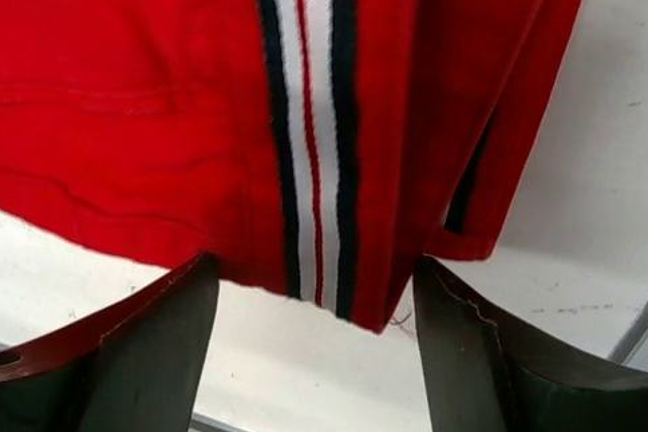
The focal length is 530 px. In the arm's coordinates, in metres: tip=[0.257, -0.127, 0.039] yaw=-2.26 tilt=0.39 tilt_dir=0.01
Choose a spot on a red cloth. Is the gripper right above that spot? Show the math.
Red cloth: at (93, 54)
Spot straight below the gripper: (315, 263)
Error right in the image: about -0.067 m
Error up in the image: about 0.052 m
Image right, in the arm's axes = (cos(yaw), sin(yaw)) = (cos(-2.26), sin(-2.26)) = (-0.636, -0.772)
Image up, in the arm's axes = (-sin(yaw), cos(yaw)) = (0.772, -0.636)
Move = error right * image right + error up * image up = -0.067 * (-0.636, -0.772) + 0.052 * (0.772, -0.636) = (0.083, 0.019) m
New position = tip + move = (0.257, -0.127) + (0.083, 0.019) = (0.340, -0.108) m
Distance to move = sqrt(0.083^2 + 0.019^2) = 0.085 m
Lined up (within 0.02 m)? 0.085 >= 0.02, so no
